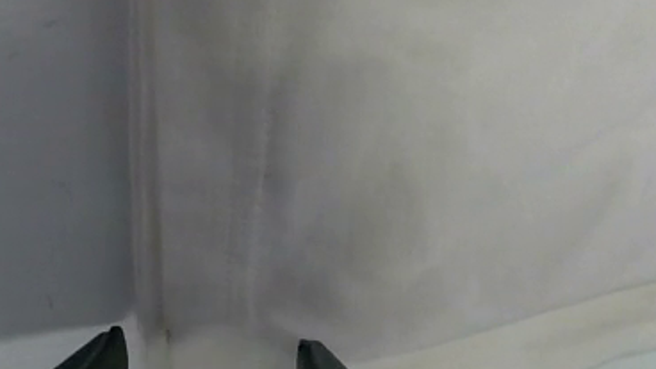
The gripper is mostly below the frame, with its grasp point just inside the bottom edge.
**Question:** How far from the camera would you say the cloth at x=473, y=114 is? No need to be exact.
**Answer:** About 0.15 m.

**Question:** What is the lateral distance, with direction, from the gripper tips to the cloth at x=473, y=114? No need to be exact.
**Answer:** Right 0.06 m.

